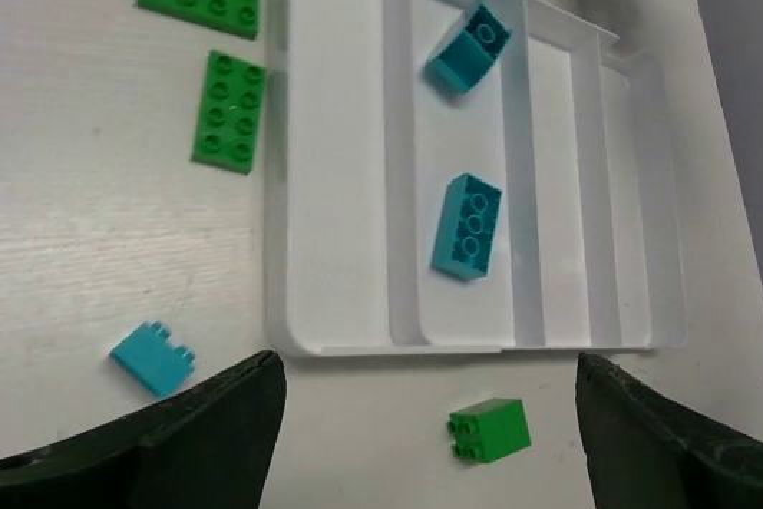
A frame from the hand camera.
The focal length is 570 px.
Q1. If the cyan lego located at [161, 364] were shoved sideways into the small dark green single-stud brick located at [489, 432], which side of the cyan lego located at [161, 364] would take the hit, left or right, as the camera sees it?
A1. right

Q2. If the small dark green single-stud brick located at [489, 432] were turned to face the cyan lego located at [161, 364], would it be facing to the left or right in the photo?
A2. left

Q3. If this photo were flipped upside down, would the green lego located at [234, 82] appear above the cyan lego located at [161, 364]?
A3. no

Q4. If something struck the green lego located at [234, 82] on its right as seen in the photo, would the green lego located at [234, 82] move toward the middle or the edge of the frame?
A4. the edge

